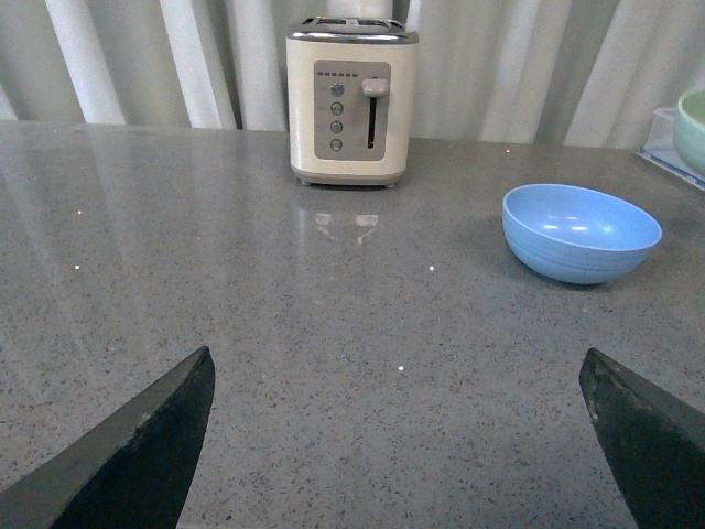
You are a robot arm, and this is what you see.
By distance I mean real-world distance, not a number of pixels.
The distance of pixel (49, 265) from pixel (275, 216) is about 0.220 metres.
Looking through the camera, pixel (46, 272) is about 0.381 metres away.
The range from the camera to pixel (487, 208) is 0.529 metres.
